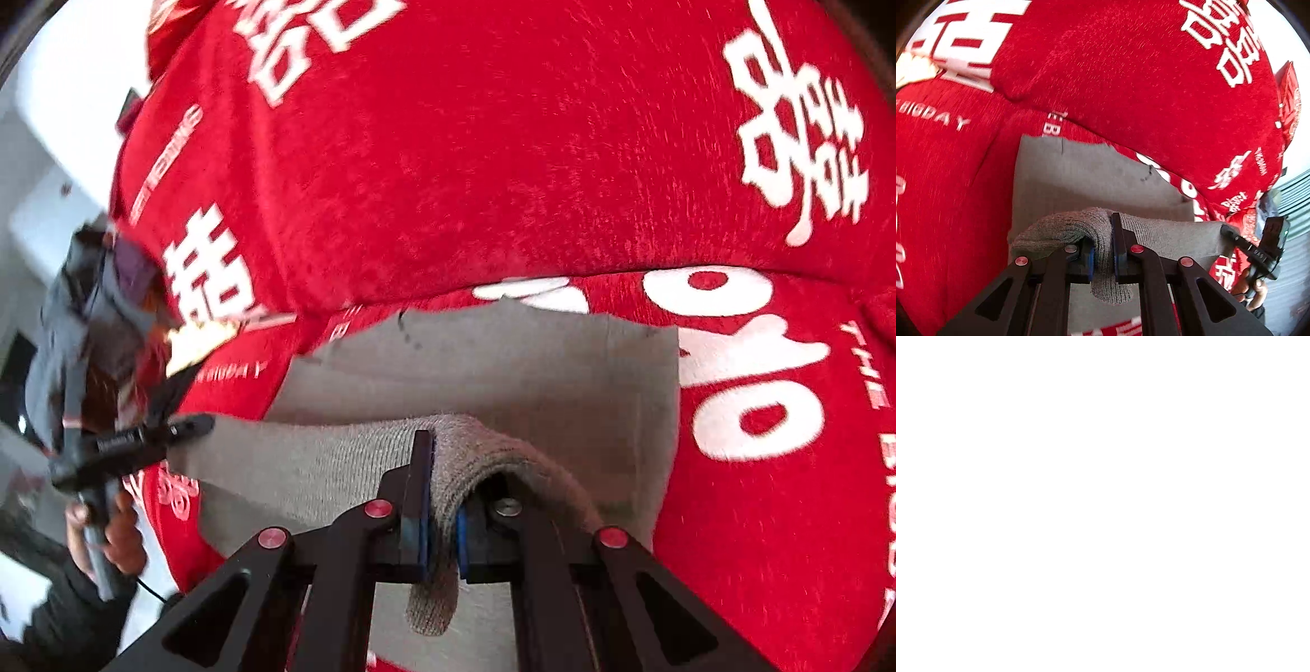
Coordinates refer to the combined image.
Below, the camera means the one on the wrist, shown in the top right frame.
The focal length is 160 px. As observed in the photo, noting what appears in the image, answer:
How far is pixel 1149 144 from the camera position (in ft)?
1.06

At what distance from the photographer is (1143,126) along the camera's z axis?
0.28m

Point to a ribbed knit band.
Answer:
(1168, 232)

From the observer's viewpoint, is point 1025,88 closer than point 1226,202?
Yes

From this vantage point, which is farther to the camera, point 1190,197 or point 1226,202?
point 1226,202

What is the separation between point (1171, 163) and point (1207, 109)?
0.17 m

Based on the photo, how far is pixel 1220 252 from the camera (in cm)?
18.9

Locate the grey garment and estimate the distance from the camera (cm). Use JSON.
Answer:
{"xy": [1089, 180], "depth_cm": 26.4}

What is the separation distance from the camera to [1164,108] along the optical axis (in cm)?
25.3

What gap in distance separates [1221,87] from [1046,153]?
363mm

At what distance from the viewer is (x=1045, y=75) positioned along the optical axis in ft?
0.70

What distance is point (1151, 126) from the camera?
0.933 feet

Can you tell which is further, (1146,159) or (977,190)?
(1146,159)

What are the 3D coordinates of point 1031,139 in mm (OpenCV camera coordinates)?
(-117, -60, 234)

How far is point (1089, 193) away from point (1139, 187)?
0.12 meters

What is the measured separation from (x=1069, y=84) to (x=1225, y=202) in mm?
812

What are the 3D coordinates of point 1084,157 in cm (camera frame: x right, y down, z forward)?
(-3.5, -3.4, 27.9)

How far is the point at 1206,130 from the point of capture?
0.29 metres

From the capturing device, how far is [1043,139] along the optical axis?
246 mm
